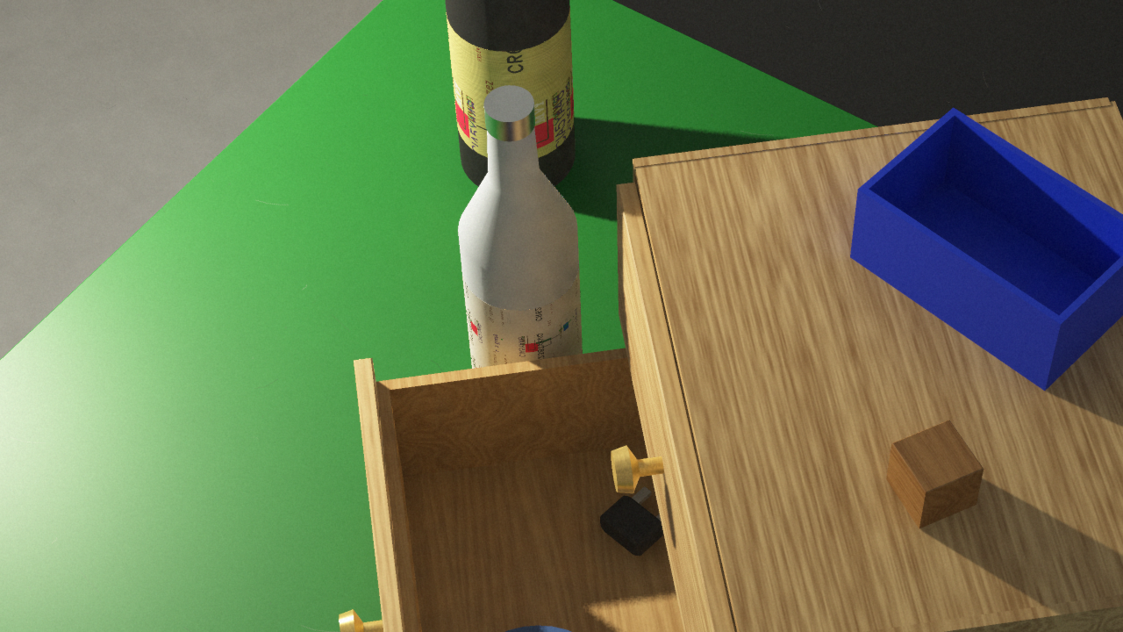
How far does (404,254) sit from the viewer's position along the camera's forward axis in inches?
65.03

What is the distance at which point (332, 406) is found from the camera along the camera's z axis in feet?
5.15

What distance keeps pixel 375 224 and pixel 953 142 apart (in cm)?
53.5

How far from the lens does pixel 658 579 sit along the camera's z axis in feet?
4.80

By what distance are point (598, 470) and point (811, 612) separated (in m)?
0.40

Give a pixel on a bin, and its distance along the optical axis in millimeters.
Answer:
(1001, 233), 1282 millimeters

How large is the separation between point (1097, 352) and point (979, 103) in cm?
70.3

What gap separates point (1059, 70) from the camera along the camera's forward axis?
1.82 metres

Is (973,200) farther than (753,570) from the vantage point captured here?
Yes

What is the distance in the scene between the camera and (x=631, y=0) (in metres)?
2.10

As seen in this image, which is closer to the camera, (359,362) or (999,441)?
(999,441)

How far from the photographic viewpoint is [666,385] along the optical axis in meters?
1.24

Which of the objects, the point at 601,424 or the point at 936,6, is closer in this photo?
the point at 601,424

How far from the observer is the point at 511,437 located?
150.1cm

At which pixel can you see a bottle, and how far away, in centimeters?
[518, 247], 138.8 centimeters

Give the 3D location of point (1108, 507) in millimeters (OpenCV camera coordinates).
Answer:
(286, 100, 1169)

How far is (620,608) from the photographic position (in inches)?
57.12

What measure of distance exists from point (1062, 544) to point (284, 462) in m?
0.59

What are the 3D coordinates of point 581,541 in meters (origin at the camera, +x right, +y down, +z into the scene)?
(0.013, 0.149, 1.483)
